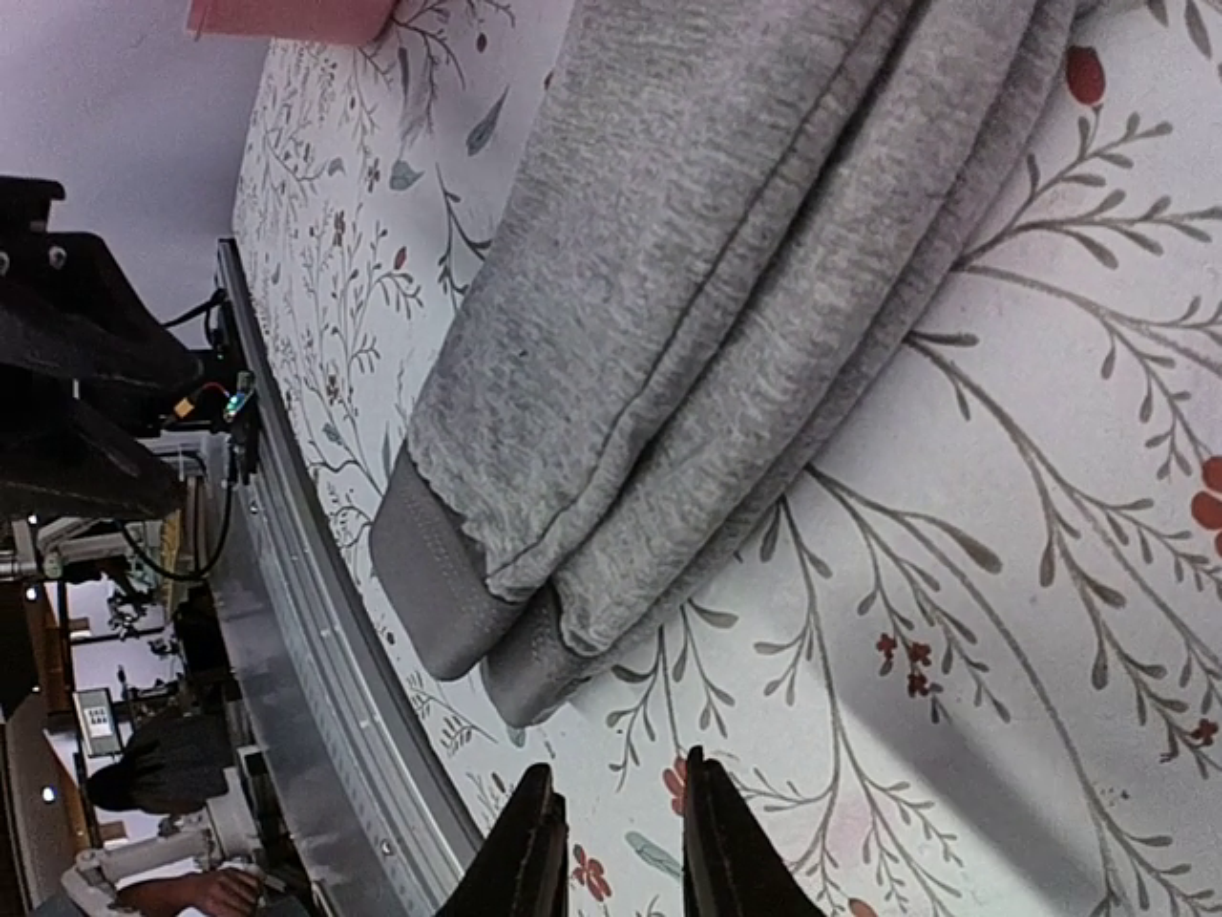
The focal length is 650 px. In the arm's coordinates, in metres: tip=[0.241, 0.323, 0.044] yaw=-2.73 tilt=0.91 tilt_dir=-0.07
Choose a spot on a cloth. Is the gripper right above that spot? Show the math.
Cloth: at (774, 172)
Where the gripper would land: (766, 711)
Error right in the image ~ 0.022 m
Error up in the image ~ 0.088 m
Image right, in the arm's axes = (cos(yaw), sin(yaw)) = (cos(-2.73), sin(-2.73)) = (-0.916, -0.400)
Image up, in the arm's axes = (-sin(yaw), cos(yaw)) = (0.400, -0.916)
Move = error right * image right + error up * image up = 0.022 * (-0.916, -0.400) + 0.088 * (0.400, -0.916) = (0.015, -0.089) m
Goal = tip + move = (0.241, 0.323) + (0.015, -0.089) = (0.256, 0.234) m
Length of the move = sqrt(0.015**2 + (-0.089)**2) = 0.090 m
Lined up (within 0.02 m)? 0.090 >= 0.02, so no
